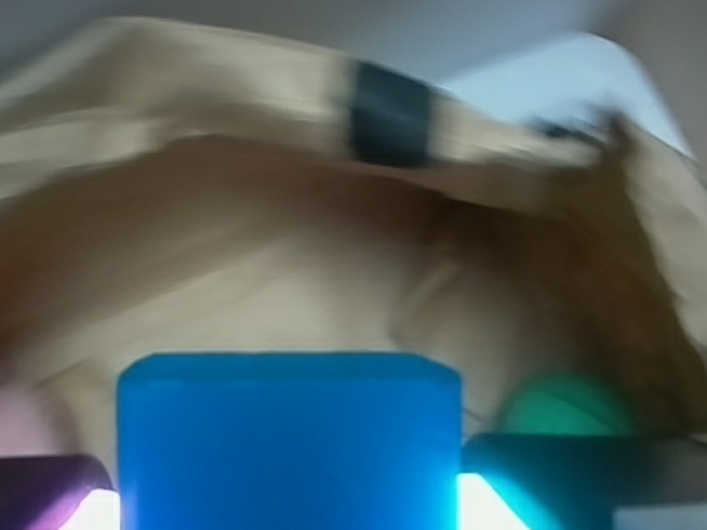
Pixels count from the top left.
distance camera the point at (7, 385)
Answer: 161 mm.
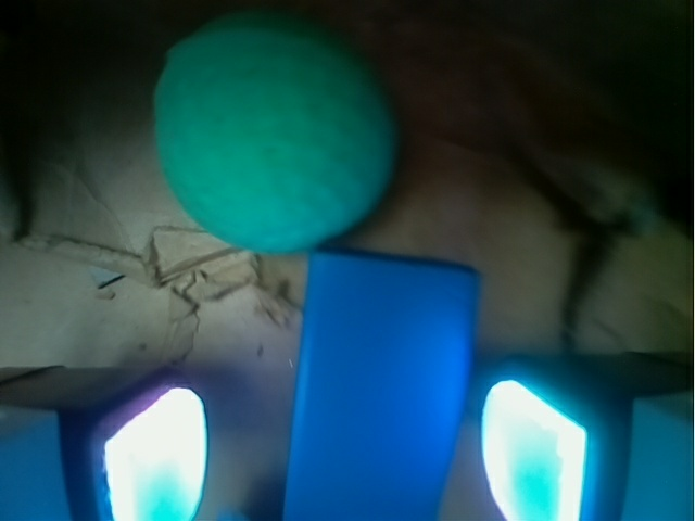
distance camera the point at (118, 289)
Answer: 77 mm.
